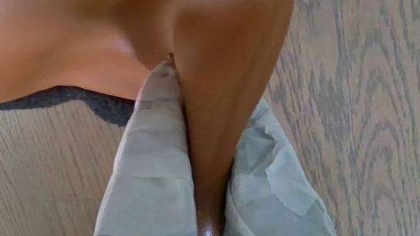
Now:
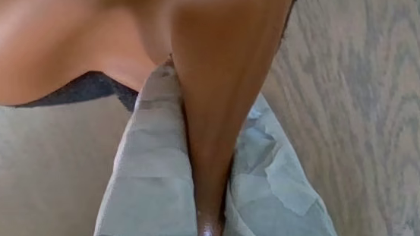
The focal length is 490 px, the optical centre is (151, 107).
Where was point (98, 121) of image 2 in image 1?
[47, 162]
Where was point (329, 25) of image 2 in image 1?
[299, 51]
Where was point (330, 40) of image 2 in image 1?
[301, 67]
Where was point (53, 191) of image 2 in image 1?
out of view
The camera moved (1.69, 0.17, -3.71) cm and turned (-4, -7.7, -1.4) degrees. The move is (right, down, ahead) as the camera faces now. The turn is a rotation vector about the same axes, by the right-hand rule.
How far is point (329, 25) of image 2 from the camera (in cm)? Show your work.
Same point in image 1: (299, 51)
Lens distortion: small
With the camera's turn undone = (299, 51) rotated by (4, 7.7, 1.4) degrees = (378, 17)
Shift in x = 378 - 329 = 49 px
Pixels from centre = 378 - 151 = 227 px
Depth = (focal length · move right - pixels from centre · move ahead) / shift = (490 · 1.69 - 227 · (-3.71)) / 49 = (828.1 - (-842.17)) / 49 = 1670.27 / 49 = 34.1 cm
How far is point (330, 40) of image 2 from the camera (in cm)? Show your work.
Same point in image 1: (301, 67)
Lens distortion: small
With the camera's turn undone = (301, 67) rotated by (4, 7.7, 1.4) degrees = (380, 34)
Shift in x = 380 - 330 = 50 px
Pixels from centre = 380 - 151 = 229 px
Depth = (focal length · move right - pixels from centre · move ahead) / shift = (490 · 1.69 - 229 · (-3.71)) / 50 = (828.1 - (-849.59)) / 50 = 1677.69 / 50 = 33.6 cm
